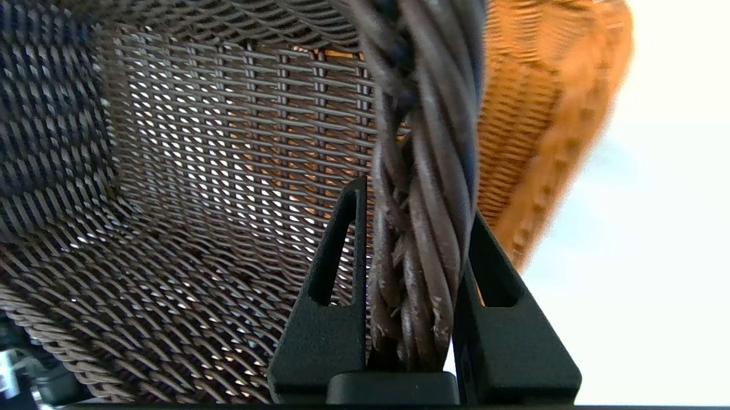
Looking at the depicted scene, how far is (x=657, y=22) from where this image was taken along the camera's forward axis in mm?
227

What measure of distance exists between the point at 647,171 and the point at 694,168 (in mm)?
23

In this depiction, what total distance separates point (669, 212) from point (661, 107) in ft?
0.22

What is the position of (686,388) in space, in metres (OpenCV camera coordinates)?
(0.219, 0.123, 0.250)

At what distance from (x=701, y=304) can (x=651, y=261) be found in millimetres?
37

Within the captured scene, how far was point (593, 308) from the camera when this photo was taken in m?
0.28

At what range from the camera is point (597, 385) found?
0.28 meters

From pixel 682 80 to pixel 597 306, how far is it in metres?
0.16

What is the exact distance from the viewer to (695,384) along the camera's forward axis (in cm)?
24.7

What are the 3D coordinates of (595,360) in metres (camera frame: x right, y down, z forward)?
(0.178, 0.119, 0.283)

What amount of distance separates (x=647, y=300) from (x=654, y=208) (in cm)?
6.6

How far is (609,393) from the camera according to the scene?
0.28 metres

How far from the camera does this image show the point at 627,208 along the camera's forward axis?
25.2 centimetres

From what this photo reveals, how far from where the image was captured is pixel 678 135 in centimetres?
22.9

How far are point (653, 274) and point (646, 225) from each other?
3.4 centimetres

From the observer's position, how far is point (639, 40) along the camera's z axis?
23.3cm

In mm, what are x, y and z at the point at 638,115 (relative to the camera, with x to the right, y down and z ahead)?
(179, -60, 240)

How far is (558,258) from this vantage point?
0.940ft
